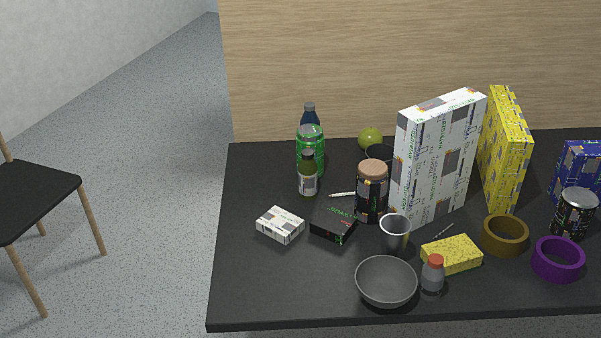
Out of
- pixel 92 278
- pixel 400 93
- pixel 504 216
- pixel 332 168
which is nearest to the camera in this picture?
pixel 504 216

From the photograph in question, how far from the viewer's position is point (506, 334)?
6.595 ft

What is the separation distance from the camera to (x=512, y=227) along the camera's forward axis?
1143 millimetres

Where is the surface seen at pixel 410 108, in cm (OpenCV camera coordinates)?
(22.5, -12.4, 102.6)

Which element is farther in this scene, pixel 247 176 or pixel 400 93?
pixel 400 93

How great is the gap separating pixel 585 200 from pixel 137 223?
2.103m

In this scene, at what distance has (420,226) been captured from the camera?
1183 mm

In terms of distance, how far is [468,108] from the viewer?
104.3 centimetres

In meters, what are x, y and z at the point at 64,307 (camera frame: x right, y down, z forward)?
(-1.020, 0.598, 2.173)

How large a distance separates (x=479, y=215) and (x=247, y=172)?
23.88 inches

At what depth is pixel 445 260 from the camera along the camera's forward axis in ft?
3.429

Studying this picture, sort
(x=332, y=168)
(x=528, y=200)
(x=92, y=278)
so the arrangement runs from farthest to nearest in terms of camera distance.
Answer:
(x=92, y=278) > (x=332, y=168) > (x=528, y=200)

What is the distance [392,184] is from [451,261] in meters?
0.207

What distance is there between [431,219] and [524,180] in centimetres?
31.4

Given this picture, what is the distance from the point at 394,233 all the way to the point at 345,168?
0.323 m

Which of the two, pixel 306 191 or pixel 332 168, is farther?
pixel 332 168

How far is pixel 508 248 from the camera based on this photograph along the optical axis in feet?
3.544

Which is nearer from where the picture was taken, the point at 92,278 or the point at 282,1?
the point at 282,1

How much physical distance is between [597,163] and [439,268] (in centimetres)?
48.5

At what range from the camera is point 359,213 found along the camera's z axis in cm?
118.7

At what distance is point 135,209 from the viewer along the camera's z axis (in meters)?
2.675

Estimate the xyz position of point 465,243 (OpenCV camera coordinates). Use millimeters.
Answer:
(355, 161, 1082)

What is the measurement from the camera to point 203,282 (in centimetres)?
226.7
